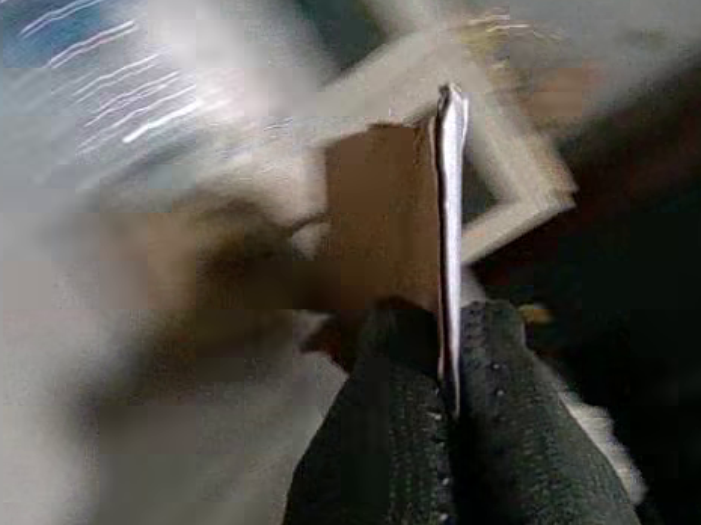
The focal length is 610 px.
Which is further into the scene, the spot at (x=443, y=415) or the spot at (x=118, y=329)? Answer: The spot at (x=118, y=329) is further away.
Based on this photo, what's the distance between the spot at (x=443, y=415) and the spot at (x=538, y=435)? Answer: They're about 0.4 in apart.
In three-dimensional space, how far apart are the spot at (x=118, y=329) and the spot at (x=510, y=453)? Answer: About 4.2 in.
Pick the farther one: the spot at (x=510, y=453) or the spot at (x=64, y=386). Answer: the spot at (x=64, y=386)
Find the distance between the spot at (x=475, y=424) and the spot at (x=576, y=460). Answer: My estimate is 0.5 in.
Can you tell if the spot at (x=576, y=460) is more than 2 in away from the camera? Answer: yes
From where this photo was taken, how far away is the spot at (x=538, y=435)? Answer: The camera is 2.5 in from the spot at (x=538, y=435).
what depth is the spot at (x=475, y=424) at Answer: About 2.7 in from the camera.
